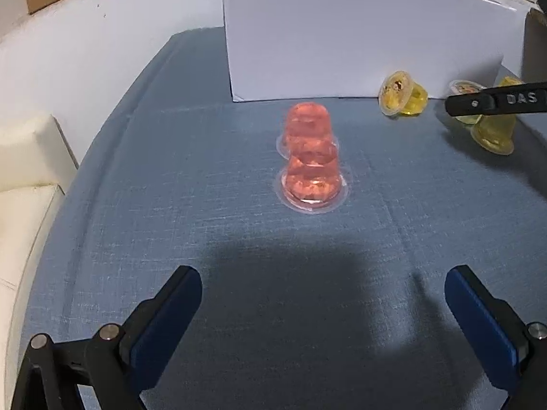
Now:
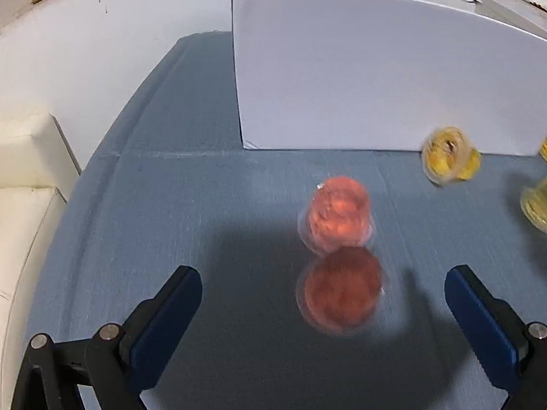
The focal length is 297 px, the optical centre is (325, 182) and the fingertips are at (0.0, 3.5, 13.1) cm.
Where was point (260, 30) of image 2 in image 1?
[242, 7]
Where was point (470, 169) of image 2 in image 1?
[418, 104]
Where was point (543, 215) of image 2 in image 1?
[491, 138]
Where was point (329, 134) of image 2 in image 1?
[301, 87]
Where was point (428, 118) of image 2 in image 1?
[380, 67]
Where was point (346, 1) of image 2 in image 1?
out of view
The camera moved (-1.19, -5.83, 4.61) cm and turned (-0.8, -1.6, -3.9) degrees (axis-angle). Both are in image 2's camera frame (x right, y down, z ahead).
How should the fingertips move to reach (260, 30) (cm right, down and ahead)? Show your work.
Same point in image 1: (242, 7)
Lens distortion: too large to triangulate
Estimated depth ≈ 15.0 cm
Right of the camera ≈ -3.7 cm
Down from the camera ≈ -8.6 cm
From the fingertips = (right, down, depth) − fingertips = (-3.7, -8.6, 15.0) − (0.0, 3.5, 13.1) = (-3.7, -12.1, 1.9) cm
Would closing now pinch that exact spot? no
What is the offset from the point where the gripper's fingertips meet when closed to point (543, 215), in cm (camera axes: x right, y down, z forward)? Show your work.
Same point in image 1: (491, 138)
Lens distortion: too large to triangulate
Estimated depth ≈ 19.0 cm
Right of the camera ≈ 17.5 cm
Down from the camera ≈ 2.7 cm
From the fingertips = (right, down, depth) − fingertips = (17.5, 2.7, 19.0) − (0.0, 3.5, 13.1) = (17.5, -0.8, 5.9) cm
Would closing now pinch that exact spot? no
